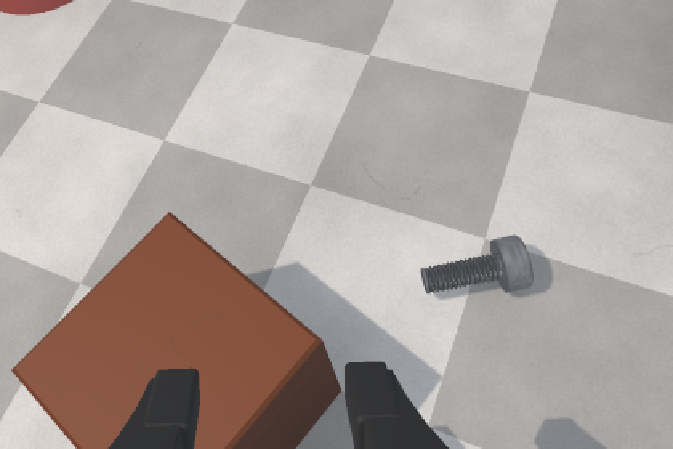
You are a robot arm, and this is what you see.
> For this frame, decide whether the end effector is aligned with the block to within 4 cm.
Yes
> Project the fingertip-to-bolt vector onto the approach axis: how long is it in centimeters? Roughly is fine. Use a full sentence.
The axial distance from the jaws to the bolt is 7 cm.
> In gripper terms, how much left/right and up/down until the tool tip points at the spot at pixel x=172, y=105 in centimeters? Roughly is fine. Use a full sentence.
Aiming the tool tip at the spot at pixel x=172, y=105 without moving forward requires 3 cm to the left and 2 cm up.
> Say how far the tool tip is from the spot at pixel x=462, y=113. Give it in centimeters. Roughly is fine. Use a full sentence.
Measured at the fingertips, my distance to the spot at pixel x=462, y=113 is 14 cm.
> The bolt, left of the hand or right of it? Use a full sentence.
With respect to the fingers, the bolt is located on the right.
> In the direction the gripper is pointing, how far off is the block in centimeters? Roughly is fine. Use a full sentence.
Along the tool axis, the block sits beyond the tool tip by 3 cm.
